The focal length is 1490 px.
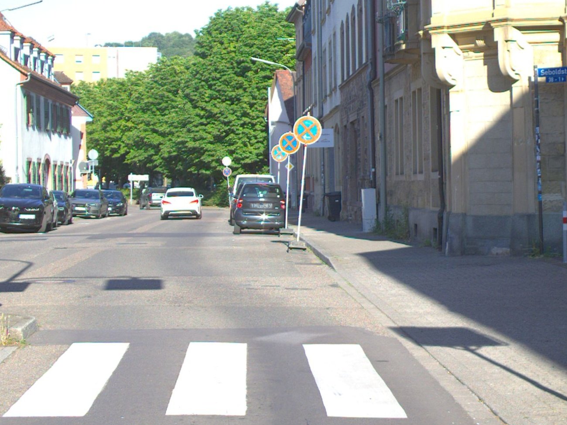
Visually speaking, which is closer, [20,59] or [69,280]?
[69,280]

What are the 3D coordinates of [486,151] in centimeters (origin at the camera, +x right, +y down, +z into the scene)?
(363, -108, 2659)

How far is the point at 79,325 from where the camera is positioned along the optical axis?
15.4m

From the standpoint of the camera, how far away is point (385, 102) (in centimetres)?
4162

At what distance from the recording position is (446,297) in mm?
18922

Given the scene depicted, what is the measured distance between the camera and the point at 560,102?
25688 millimetres

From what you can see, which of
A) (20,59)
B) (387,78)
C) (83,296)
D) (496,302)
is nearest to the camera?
(496,302)

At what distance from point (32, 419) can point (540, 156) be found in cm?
1734

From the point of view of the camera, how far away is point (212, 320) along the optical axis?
16.1 m

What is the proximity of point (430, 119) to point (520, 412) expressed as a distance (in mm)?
23071

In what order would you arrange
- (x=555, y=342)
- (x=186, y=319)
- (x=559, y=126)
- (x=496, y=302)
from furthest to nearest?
(x=559, y=126) → (x=496, y=302) → (x=186, y=319) → (x=555, y=342)

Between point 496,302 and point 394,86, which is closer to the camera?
point 496,302

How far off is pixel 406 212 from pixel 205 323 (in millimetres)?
21590

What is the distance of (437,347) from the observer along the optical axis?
13.5 metres

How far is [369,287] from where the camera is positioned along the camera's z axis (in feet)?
68.2

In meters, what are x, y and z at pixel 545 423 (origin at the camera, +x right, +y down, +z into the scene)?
(1.66, 1.33, 9.44)

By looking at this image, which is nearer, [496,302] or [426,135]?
[496,302]

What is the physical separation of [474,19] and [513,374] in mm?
15228

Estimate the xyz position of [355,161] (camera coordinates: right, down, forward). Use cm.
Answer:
(258, -182, 5371)

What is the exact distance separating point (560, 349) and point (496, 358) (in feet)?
2.04

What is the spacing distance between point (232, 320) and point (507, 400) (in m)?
6.12

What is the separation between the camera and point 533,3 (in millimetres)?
25334

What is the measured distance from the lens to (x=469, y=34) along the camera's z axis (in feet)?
87.0
